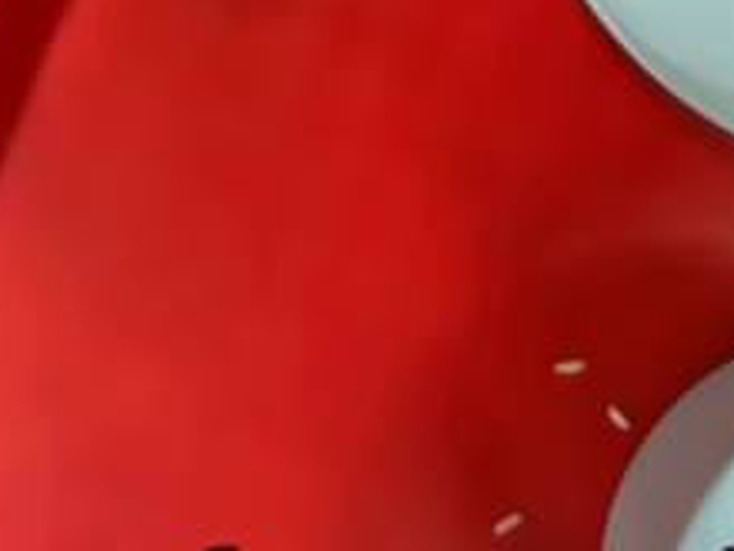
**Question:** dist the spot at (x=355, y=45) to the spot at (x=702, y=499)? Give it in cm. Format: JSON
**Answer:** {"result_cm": 10.7}

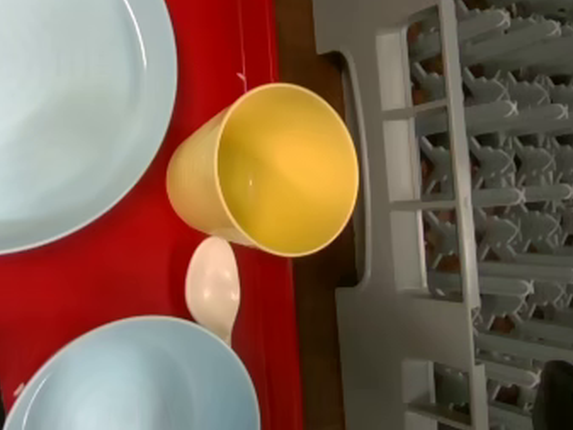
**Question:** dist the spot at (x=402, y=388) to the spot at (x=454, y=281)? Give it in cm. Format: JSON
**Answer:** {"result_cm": 7.2}

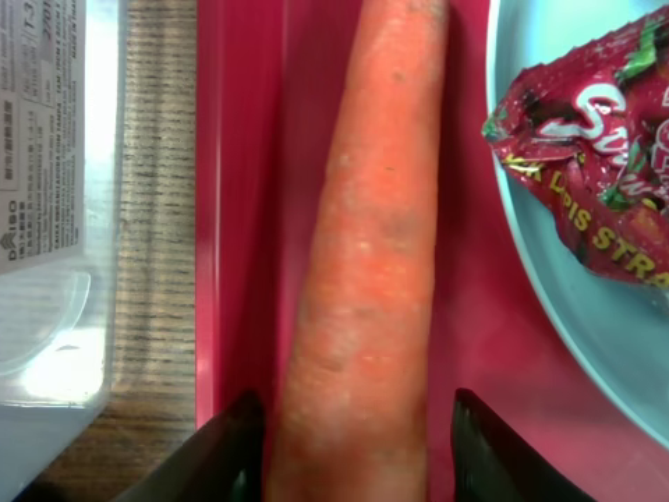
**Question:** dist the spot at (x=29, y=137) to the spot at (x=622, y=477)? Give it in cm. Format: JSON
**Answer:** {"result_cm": 14.6}

